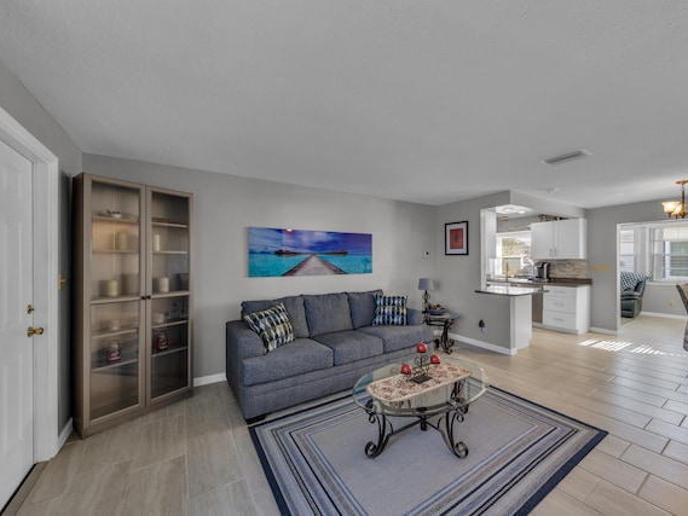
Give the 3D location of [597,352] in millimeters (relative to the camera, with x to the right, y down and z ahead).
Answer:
(3735, 1382, 4320)

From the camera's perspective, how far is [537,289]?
527 cm

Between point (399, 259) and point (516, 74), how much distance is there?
353 centimetres

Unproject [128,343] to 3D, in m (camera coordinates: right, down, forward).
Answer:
(-1.89, 0.76, 2.73)

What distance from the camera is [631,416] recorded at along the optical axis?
8.30 ft

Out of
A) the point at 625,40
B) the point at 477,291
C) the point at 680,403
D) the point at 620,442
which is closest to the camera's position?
the point at 625,40

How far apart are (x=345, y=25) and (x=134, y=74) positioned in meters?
1.23

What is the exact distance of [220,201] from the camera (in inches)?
138

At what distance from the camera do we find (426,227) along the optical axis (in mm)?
5346

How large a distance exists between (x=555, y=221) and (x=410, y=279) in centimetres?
329

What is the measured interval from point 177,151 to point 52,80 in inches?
42.8

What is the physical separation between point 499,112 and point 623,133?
1.15m

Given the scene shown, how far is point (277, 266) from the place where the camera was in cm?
384

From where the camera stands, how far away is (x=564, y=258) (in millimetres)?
5698

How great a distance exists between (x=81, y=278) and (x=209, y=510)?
188 centimetres

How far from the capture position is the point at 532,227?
618 cm

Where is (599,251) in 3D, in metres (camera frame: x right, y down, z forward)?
(4.79, -0.12, 5.51)

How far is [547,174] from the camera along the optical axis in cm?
344

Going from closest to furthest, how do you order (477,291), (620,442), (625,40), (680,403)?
(625,40), (620,442), (680,403), (477,291)

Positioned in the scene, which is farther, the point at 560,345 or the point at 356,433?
the point at 560,345

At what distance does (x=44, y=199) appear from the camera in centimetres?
211

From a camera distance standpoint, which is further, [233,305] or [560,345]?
[560,345]

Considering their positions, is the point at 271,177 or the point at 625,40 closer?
the point at 625,40
